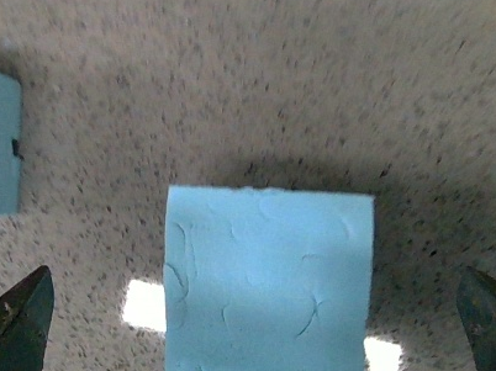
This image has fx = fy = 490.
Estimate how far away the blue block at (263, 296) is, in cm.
13.6
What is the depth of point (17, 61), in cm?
22.4
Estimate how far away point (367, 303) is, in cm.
13.3
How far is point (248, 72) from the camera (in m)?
0.20
